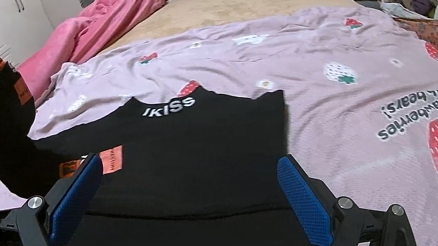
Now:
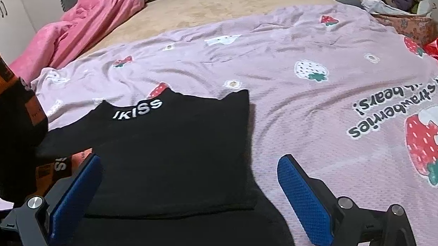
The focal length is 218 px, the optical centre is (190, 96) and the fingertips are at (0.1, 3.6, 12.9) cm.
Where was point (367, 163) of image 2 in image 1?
[395, 164]
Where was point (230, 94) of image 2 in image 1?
[265, 93]
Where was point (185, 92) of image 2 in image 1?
[218, 91]
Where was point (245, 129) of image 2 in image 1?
[282, 129]
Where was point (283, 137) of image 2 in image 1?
[318, 137]
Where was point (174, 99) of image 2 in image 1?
[207, 97]
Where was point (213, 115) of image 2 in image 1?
[247, 115]
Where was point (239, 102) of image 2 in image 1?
[275, 102]
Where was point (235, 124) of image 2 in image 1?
[270, 125]
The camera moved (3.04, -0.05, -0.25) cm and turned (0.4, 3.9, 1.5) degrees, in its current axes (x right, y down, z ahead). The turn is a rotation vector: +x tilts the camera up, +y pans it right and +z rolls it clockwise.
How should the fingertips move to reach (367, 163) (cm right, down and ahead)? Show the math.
Match in image 1: (395, 164)
Lens distortion: too large to triangulate
Depth by eye ≈ 17.6 cm
Right of the camera ≈ 20.1 cm
Down from the camera ≈ 7.6 cm
Offset = (right, down, depth) − fingertips = (20.1, 7.6, 17.6) − (0.1, 3.6, 12.9) = (20.0, 4.0, 4.7) cm
Between the fingers? no
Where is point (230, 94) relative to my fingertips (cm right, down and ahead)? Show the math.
Match in image 1: (265, 93)
Lens distortion: too large to triangulate
Depth by eye ≈ 32.1 cm
Right of the camera ≈ 6.0 cm
Down from the camera ≈ -0.4 cm
Offset = (right, down, depth) − fingertips = (6.0, -0.4, 32.1) − (0.1, 3.6, 12.9) = (5.9, -4.0, 19.2) cm
Between the fingers? no
